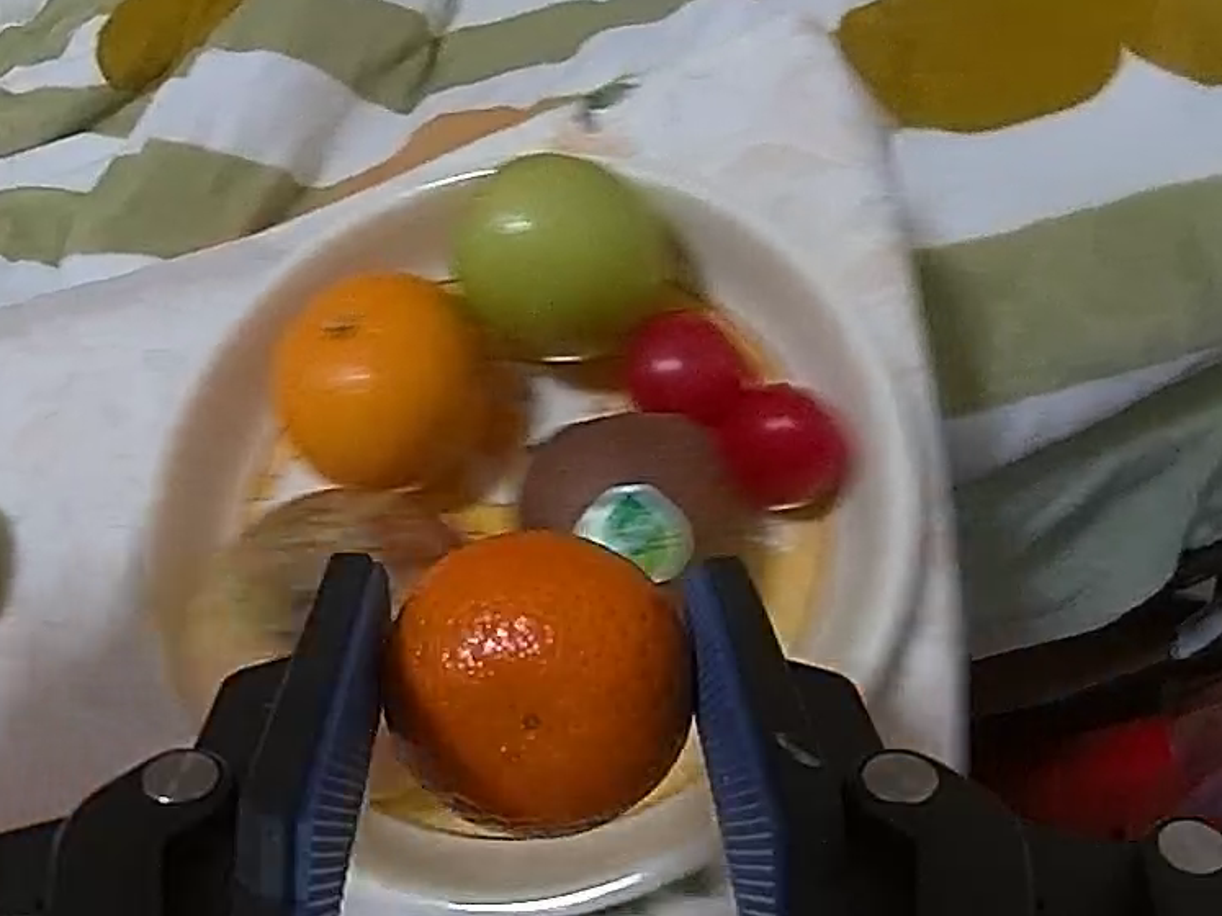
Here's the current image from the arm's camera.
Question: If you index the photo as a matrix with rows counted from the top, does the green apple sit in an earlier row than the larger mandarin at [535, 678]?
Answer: yes

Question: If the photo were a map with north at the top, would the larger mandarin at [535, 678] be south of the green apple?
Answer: yes

